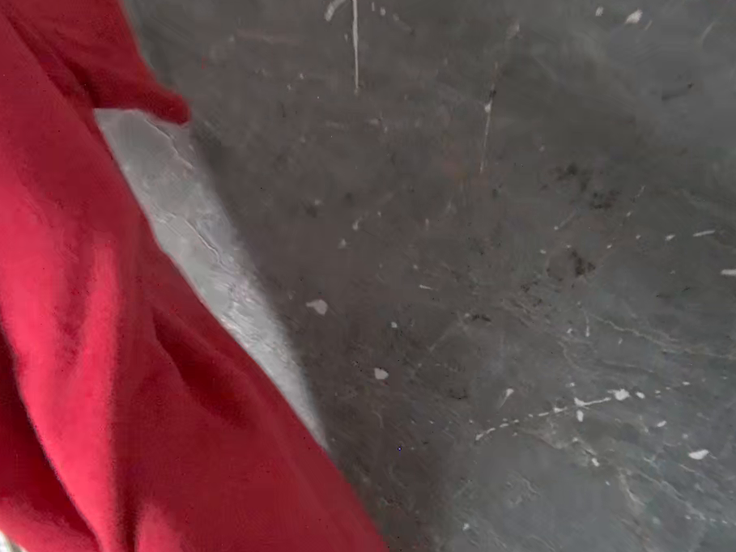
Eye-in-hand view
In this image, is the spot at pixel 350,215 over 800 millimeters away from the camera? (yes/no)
No
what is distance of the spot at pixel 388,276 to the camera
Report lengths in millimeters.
About 334 millimeters
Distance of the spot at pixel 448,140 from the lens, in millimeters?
About 342 millimeters
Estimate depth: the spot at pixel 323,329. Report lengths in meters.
About 0.334 meters
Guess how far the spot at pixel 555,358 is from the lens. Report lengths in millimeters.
About 315 millimeters
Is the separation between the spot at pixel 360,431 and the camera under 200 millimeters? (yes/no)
No
